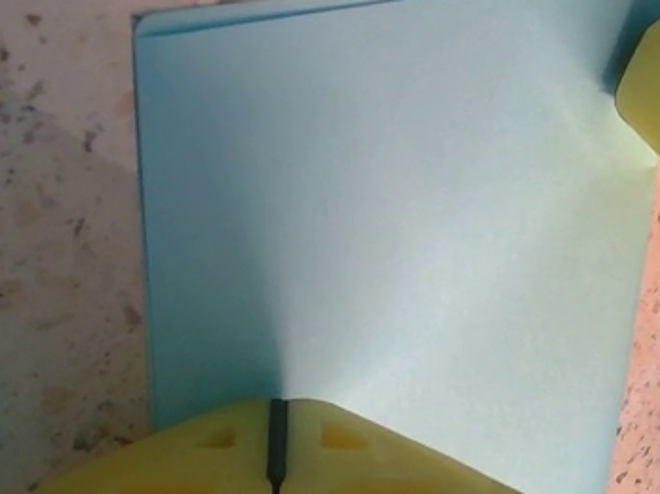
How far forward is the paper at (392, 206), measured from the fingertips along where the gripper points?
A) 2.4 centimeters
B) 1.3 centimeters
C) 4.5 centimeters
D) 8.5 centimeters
B
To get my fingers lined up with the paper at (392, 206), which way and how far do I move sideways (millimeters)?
right: 14 millimeters
